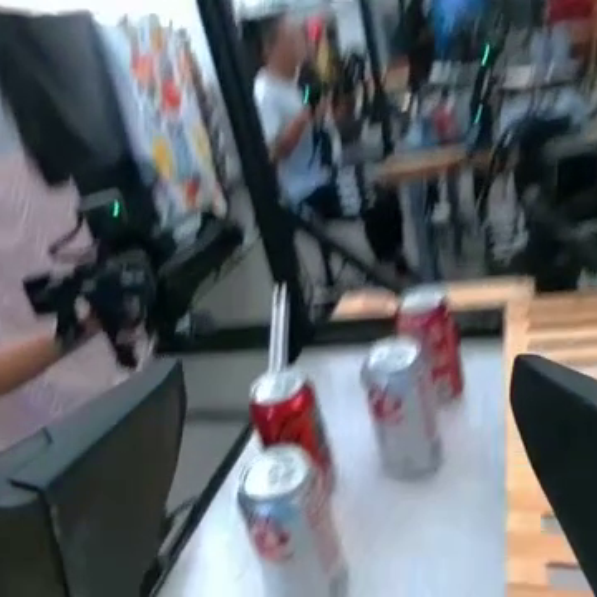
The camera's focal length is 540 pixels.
Q1. Would you say the silver can near x=286, y=506 is less than 0.5 m from the gripper's fingertips?
A1. yep

